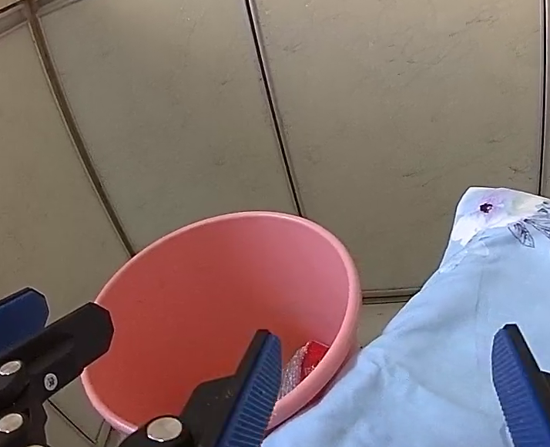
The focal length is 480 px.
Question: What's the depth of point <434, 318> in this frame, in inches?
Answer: Its depth is about 11.2 in.

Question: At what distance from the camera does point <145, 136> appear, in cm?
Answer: I'd estimate 77.5 cm.

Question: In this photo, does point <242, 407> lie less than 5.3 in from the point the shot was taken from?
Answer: yes

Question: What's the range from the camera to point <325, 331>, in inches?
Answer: 17.7 in.

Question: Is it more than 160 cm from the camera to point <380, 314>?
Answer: no

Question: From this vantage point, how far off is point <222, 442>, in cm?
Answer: Its depth is about 8.0 cm.

